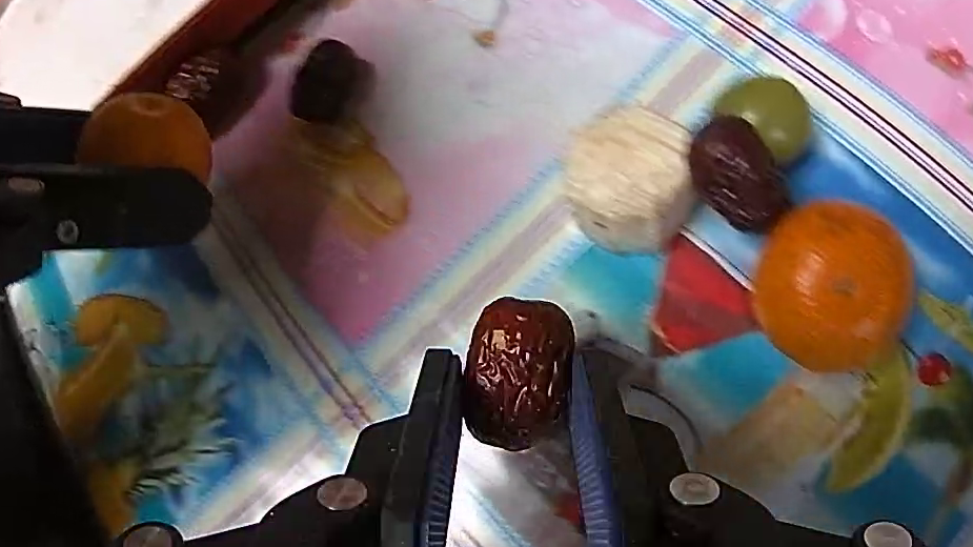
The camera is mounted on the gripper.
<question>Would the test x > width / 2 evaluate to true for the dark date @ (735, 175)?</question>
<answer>yes</answer>
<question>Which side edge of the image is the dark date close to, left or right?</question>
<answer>right</answer>
